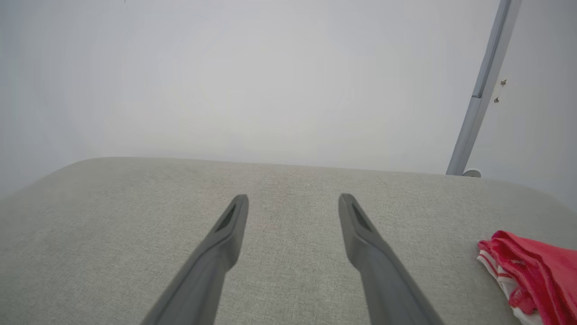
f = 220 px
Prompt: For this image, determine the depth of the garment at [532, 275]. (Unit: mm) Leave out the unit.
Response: 170

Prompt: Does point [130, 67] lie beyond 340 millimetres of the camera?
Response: Yes

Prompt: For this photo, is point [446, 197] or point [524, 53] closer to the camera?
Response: point [446, 197]

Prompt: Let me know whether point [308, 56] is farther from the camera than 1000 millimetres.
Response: No

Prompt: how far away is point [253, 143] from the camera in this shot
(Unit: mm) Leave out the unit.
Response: 625

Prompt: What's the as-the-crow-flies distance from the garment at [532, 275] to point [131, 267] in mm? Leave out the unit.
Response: 391

